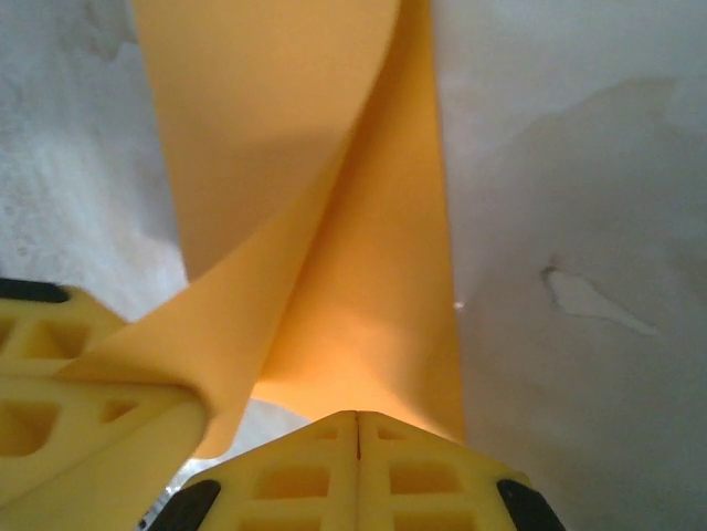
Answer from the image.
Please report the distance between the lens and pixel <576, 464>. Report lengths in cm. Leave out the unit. 7.5
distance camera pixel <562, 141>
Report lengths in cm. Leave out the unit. 6.0
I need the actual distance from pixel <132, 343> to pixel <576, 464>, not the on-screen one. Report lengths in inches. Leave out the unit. 3.2
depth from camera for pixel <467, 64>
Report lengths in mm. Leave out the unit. 66
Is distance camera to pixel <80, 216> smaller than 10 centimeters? no
